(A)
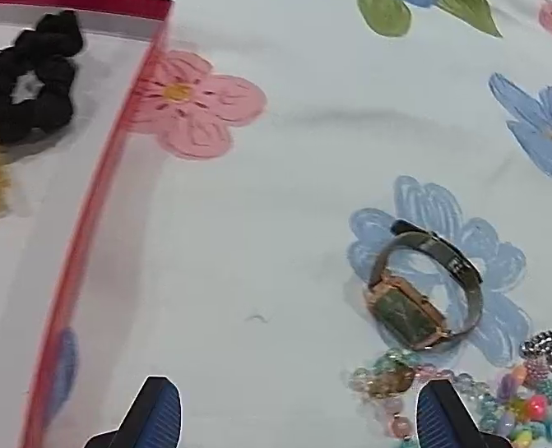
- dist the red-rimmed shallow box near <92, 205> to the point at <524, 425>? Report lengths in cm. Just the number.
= 20.1
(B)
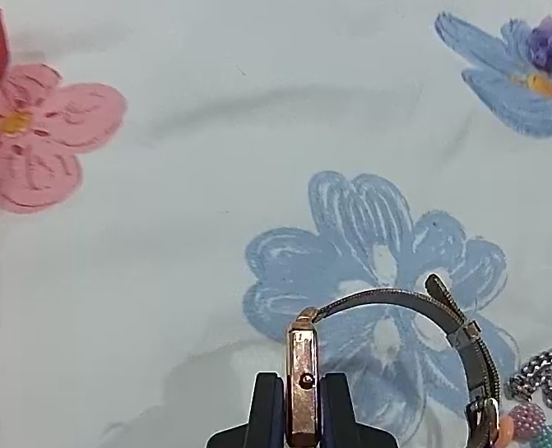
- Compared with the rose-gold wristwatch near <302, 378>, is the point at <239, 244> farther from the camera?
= Yep.
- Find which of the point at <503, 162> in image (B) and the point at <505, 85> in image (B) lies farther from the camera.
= point at <505, 85> in image (B)
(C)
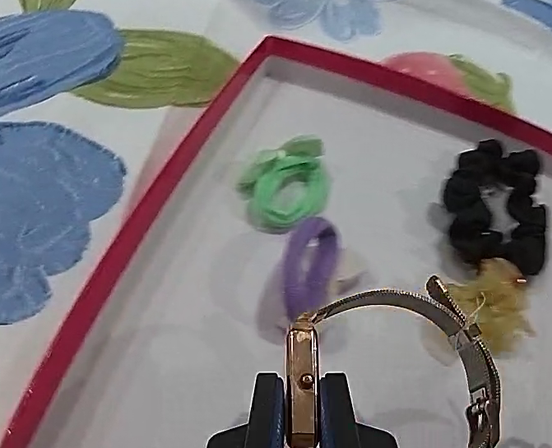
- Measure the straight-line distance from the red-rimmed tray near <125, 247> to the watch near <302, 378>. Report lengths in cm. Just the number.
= 10.1
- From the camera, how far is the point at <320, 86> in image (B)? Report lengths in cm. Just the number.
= 23.1
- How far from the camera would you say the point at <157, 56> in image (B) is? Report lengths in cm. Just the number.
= 22.2
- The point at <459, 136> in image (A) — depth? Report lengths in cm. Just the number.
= 30.5
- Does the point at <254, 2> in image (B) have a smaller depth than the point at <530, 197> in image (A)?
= Yep.
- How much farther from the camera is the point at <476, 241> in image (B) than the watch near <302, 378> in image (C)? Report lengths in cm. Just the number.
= 8.9
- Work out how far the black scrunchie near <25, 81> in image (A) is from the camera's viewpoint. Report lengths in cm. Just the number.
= 22.5
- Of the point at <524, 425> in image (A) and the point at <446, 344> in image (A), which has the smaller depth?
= point at <524, 425> in image (A)
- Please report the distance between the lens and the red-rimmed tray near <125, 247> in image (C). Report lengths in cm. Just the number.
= 18.9
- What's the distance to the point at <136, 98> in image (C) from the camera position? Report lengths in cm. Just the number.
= 25.2
